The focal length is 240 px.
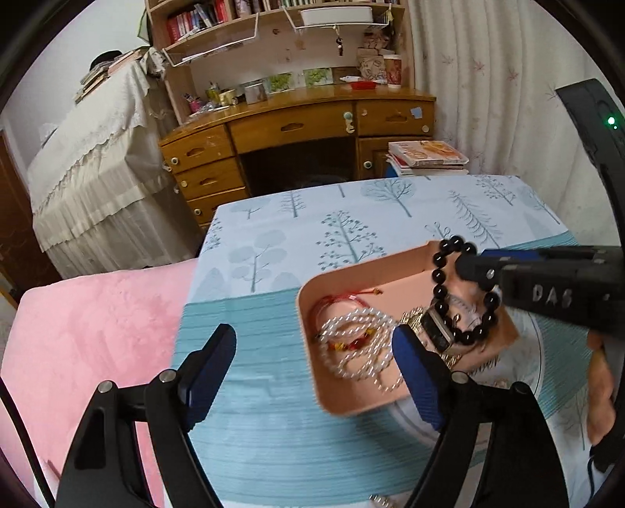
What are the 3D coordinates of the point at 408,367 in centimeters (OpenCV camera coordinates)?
(4.2, 4.4, 9.2)

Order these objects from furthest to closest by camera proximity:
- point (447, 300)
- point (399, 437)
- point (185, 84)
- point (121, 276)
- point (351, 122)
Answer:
point (185, 84)
point (351, 122)
point (121, 276)
point (447, 300)
point (399, 437)

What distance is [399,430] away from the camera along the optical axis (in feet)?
0.519

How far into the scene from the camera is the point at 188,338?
24.9 cm

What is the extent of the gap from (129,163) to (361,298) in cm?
110.9

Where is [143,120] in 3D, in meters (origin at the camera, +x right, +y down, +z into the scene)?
(-0.774, -0.670, 0.754)

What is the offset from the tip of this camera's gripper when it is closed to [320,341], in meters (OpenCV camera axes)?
(0.009, 0.034, 0.078)

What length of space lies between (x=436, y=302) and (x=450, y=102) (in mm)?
925

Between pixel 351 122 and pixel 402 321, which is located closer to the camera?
pixel 402 321

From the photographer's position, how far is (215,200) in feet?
3.474

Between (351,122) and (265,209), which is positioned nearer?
(265,209)

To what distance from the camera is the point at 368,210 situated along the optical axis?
348mm

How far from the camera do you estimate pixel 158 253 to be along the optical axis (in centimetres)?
115.0

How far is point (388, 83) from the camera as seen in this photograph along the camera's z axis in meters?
0.846

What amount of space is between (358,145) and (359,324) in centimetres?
87.2

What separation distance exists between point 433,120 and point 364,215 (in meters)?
0.799

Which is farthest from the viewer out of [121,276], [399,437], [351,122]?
[351,122]

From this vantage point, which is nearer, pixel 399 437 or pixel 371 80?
pixel 399 437

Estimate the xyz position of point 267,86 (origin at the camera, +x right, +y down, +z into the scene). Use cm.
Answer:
(-24.9, -102.3, 107.9)

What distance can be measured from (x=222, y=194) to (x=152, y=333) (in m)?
0.794

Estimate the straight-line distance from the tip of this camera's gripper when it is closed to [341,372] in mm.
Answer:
93

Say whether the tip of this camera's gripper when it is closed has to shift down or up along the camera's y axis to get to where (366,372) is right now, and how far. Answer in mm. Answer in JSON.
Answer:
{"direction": "down", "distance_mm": 61}

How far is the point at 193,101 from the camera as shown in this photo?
961 millimetres

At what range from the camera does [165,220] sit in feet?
3.373

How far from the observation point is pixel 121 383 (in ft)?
1.093

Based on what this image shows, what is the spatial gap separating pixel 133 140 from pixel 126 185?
0.708 ft

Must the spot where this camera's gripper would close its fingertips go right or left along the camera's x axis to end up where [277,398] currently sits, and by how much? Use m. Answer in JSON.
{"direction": "left", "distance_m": 0.030}
